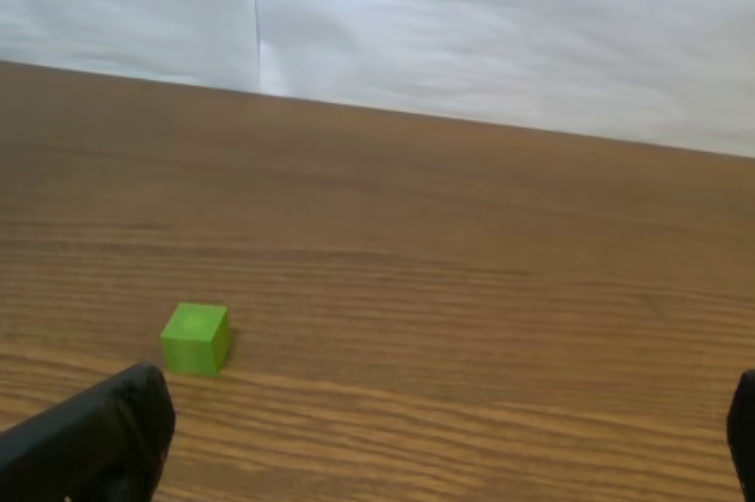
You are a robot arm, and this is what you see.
> For this image, determine the depth of the green cube at (196, 332). Use metres.
0.303 metres
> Determine the physical width of the green cube at (196, 332). Use metres.
0.034 metres
